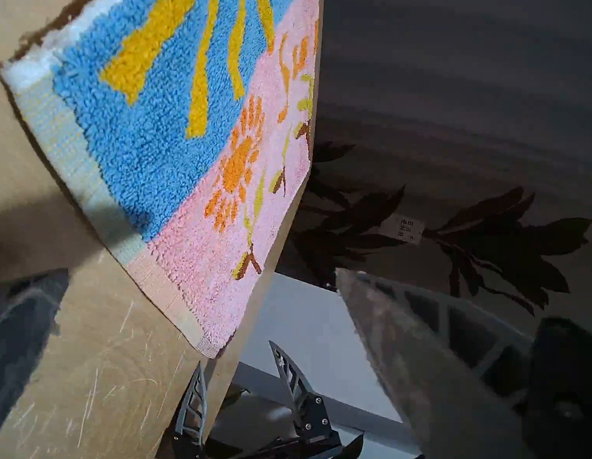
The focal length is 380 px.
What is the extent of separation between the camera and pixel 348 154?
1.37 m

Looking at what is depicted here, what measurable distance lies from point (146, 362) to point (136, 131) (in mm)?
161

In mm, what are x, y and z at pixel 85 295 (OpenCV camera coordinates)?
(-85, 30, 145)

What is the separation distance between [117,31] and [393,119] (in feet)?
3.92

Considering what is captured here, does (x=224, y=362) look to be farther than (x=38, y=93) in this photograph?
Yes

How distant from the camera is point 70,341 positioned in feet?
0.47

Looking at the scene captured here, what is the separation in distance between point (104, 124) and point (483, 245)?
1.27 meters

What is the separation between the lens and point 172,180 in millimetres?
164

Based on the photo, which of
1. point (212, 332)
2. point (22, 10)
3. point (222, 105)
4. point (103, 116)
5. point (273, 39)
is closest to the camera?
point (22, 10)

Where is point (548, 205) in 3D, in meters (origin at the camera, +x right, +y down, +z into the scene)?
(0.874, -0.067, 1.341)

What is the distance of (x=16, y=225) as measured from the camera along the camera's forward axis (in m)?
0.10

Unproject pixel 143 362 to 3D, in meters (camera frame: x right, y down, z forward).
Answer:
(-0.091, 0.084, 0.225)

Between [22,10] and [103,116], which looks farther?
[103,116]

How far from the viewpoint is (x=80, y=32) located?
8.6 centimetres

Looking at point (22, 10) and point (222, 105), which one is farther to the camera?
point (222, 105)

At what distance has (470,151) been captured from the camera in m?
1.23

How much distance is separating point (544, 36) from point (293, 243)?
0.89 m

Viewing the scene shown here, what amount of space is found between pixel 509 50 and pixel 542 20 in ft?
0.36

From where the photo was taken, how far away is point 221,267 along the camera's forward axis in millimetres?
287

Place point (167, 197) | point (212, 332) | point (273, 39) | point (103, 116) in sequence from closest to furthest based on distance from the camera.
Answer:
point (103, 116), point (167, 197), point (273, 39), point (212, 332)

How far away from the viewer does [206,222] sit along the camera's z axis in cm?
22.6

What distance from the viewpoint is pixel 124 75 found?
11.0cm

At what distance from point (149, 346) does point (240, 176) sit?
0.415 feet
